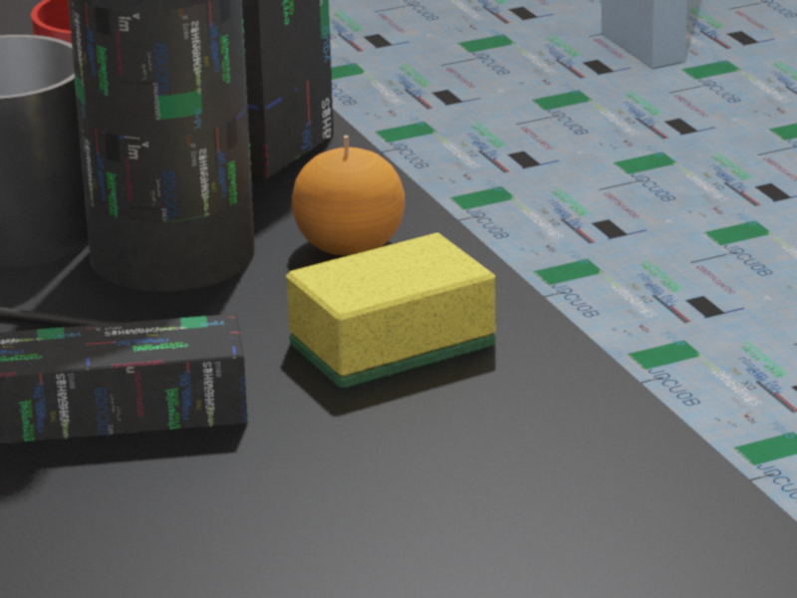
- How much length does the sponge @ <391, 309> have, in m? No need to be exact. Tell me briefly.
- Estimated 0.1 m.
